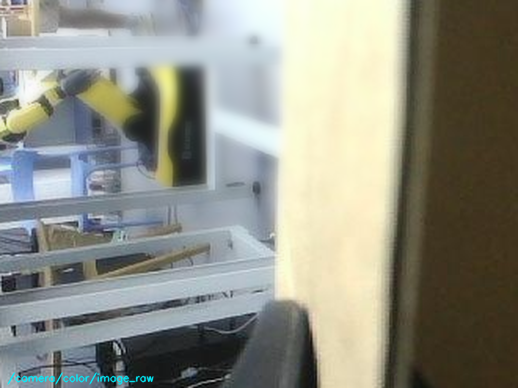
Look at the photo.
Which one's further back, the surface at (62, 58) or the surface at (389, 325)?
The surface at (62, 58)

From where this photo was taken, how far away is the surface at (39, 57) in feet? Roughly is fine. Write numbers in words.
Four feet

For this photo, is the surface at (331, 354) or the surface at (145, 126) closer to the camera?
The surface at (331, 354)

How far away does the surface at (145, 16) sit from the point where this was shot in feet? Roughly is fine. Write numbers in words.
Ten feet

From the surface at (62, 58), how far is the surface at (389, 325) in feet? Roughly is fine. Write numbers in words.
Four feet

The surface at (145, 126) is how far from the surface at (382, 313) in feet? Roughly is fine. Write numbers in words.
Eight feet

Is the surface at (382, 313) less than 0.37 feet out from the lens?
Yes

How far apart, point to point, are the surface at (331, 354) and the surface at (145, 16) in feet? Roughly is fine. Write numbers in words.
Ten feet

